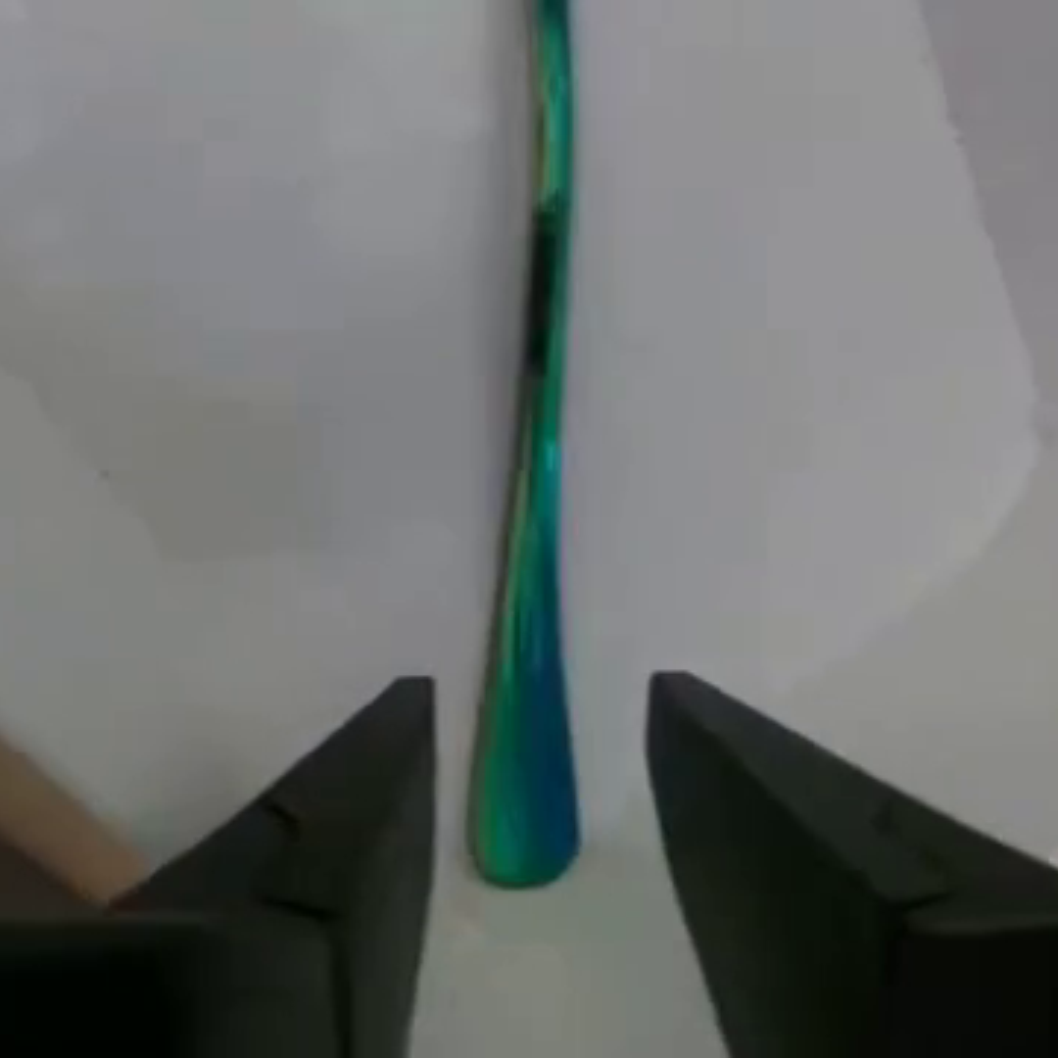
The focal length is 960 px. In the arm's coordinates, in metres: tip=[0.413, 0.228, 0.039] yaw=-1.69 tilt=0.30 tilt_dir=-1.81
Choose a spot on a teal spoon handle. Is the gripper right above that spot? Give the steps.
Teal spoon handle: pixel (527, 592)
Going straight down, the gripper lands at: (446, 585)
Gap right in the image: about 0.012 m
Gap up in the image: about -0.003 m
Image right, in the arm's axes = (cos(yaw), sin(yaw)) = (cos(-1.69), sin(-1.69)) = (-0.119, -0.993)
Image up, in the arm's axes = (-sin(yaw), cos(yaw)) = (0.993, -0.119)
Move = gap right * image right + gap up * image up = 0.012 * (-0.119, -0.993) + (-0.003) * (0.993, -0.119) = (-0.004, -0.012) m
Target = tip + move = (0.413, 0.228) + (-0.004, -0.012) = (0.409, 0.216) m
Length of the move = sqrt((-0.004)^2 + (-0.012)^2) = 0.013 m
Lined up (within 0.02 m)? 0.013 < 0.02, so yes
